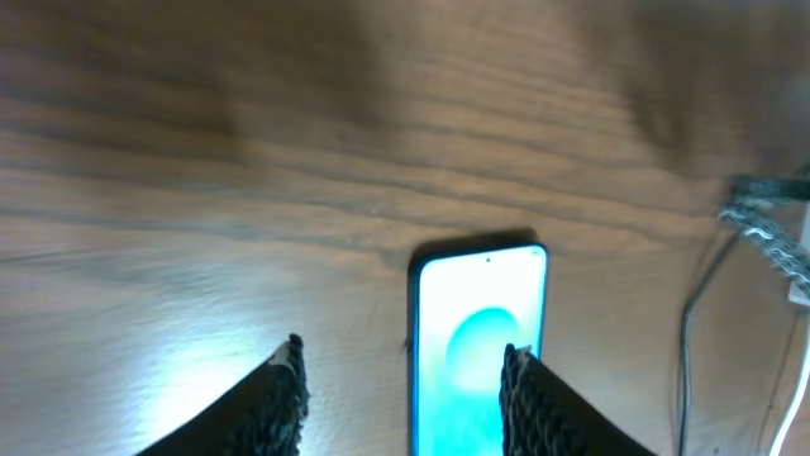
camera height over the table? 15.4 centimeters
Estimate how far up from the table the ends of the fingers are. 7.7 centimeters
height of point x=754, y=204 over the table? 6.9 centimeters
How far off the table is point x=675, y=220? 0.0 centimeters
